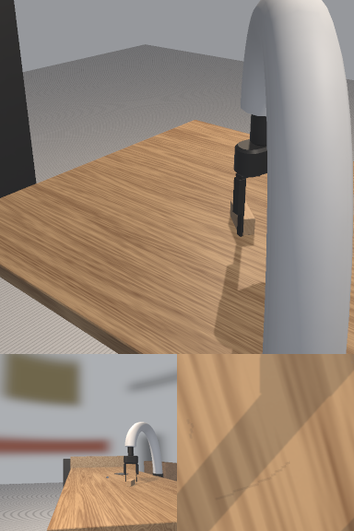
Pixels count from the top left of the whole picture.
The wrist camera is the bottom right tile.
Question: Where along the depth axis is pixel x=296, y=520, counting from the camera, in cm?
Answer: 13.8 cm

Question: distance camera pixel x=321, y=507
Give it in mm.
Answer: 137 mm

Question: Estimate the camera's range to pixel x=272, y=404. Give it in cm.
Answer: 13.1 cm

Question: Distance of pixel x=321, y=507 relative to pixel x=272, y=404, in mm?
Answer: 27 mm

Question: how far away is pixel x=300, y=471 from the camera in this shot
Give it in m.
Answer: 0.135 m

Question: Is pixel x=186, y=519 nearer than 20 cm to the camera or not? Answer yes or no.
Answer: yes

